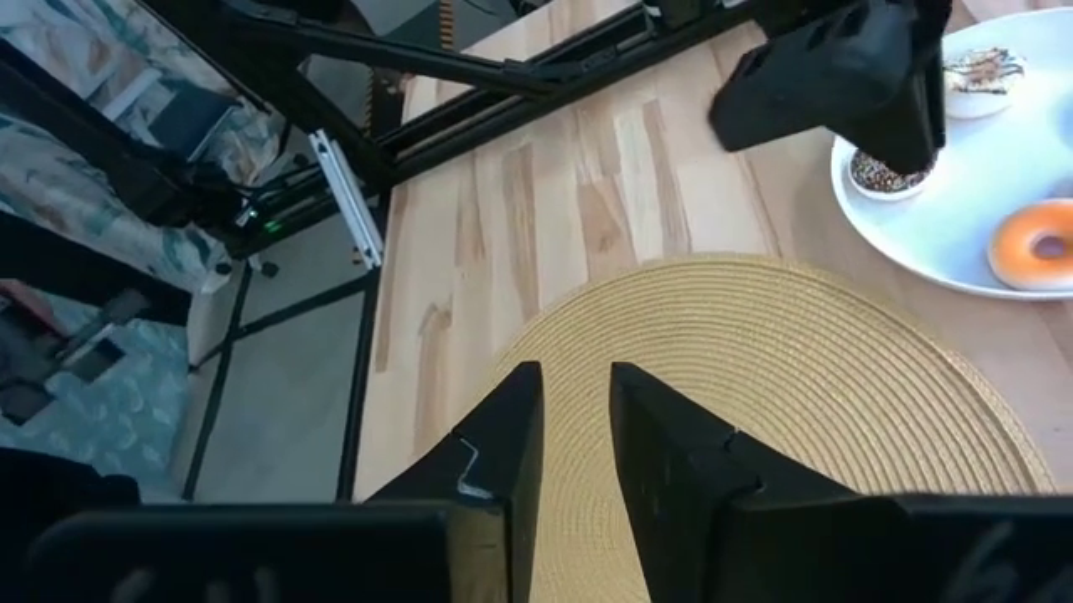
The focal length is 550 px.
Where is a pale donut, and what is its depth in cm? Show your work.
Location: (1033, 273)
Endpoints: (1030, 206), (1030, 288)
Span in pixels = 288 − 206 = 82 px
Real span ≈ 4.3 cm
Depth = focal length × real span ÷ span in pixels = 550 × 4.3 ÷ 82 = 28.8 cm
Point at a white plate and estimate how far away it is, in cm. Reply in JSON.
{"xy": [1003, 168], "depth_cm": 32.1}
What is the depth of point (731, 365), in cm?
35.1
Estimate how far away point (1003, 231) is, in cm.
28.6
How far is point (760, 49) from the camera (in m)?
0.184
